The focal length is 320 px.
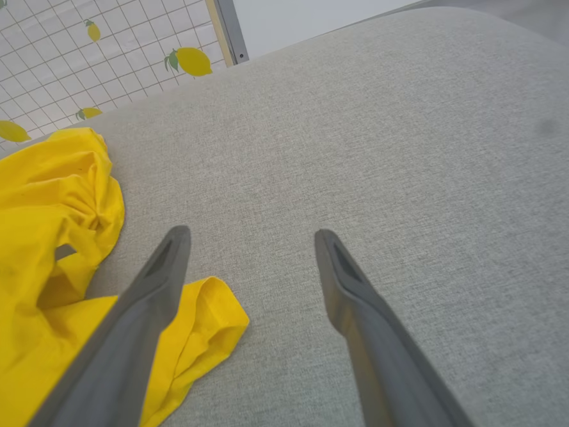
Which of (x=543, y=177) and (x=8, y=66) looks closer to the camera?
(x=543, y=177)

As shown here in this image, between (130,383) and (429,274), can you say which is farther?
(429,274)

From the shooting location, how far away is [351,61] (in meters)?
0.33

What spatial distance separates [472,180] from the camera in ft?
0.71

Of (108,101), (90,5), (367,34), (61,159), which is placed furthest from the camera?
(108,101)

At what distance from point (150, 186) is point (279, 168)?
0.11m

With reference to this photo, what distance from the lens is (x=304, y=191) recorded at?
0.739 feet

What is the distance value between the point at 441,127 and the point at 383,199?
3.28 inches

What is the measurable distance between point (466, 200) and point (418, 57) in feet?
0.58

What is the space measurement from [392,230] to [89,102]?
927 millimetres

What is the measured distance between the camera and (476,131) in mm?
241

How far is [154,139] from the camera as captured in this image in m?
0.30

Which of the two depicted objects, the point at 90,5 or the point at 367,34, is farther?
the point at 90,5

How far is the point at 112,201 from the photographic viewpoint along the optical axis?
0.23 metres

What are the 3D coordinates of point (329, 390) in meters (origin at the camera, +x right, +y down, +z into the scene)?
(0.021, 0.083, 0.153)

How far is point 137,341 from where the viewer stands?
0.07 metres

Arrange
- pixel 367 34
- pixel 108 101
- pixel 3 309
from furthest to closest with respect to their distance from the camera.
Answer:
1. pixel 108 101
2. pixel 367 34
3. pixel 3 309

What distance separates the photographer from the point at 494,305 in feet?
0.55

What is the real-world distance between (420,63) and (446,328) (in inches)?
9.72

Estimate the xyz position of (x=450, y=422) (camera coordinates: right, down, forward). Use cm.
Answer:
(2.7, 3.5, 5.6)

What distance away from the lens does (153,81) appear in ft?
2.70

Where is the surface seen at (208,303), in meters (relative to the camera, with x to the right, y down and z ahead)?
(-0.041, 0.049, 0.168)

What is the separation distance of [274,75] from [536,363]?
1.039 ft
